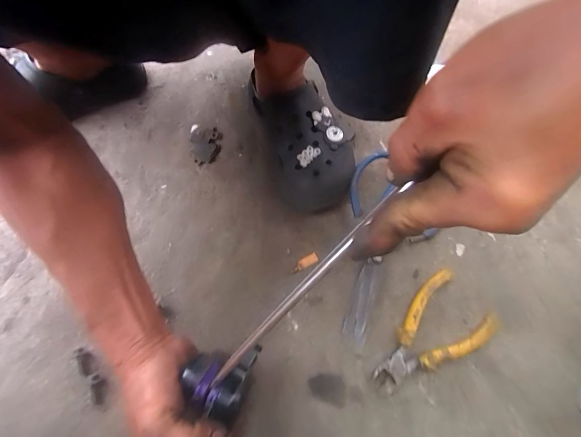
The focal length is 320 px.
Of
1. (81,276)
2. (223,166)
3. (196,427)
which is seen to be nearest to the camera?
(196,427)

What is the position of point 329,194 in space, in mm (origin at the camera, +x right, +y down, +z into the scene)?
(45, -28, 372)

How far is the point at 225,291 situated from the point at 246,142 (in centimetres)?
21.5

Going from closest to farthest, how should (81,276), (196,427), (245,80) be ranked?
1. (196,427)
2. (81,276)
3. (245,80)

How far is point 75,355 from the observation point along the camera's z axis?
1.147 ft

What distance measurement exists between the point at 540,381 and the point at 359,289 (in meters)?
0.199

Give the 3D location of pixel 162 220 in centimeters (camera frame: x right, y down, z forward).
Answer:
(-16.4, 0.3, 41.4)

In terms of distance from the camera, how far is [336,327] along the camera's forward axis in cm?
35.2

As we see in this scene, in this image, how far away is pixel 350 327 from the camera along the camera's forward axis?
352mm

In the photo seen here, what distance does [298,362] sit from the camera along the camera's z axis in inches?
13.52

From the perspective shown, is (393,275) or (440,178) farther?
(393,275)

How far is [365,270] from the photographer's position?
0.370m

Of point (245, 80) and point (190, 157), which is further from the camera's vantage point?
point (245, 80)

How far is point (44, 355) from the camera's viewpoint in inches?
13.90

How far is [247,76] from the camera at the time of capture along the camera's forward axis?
52.4 cm

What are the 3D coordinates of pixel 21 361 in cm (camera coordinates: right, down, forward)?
(-29.0, 15.4, 34.9)

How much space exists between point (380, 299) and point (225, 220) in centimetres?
21.1

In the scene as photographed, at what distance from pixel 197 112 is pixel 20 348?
36.9cm

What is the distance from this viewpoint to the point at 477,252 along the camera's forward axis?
39.0cm

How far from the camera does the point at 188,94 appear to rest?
0.513 m

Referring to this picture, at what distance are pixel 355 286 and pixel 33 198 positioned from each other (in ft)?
1.011

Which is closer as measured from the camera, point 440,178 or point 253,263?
point 440,178

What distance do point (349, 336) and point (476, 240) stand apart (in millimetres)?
197
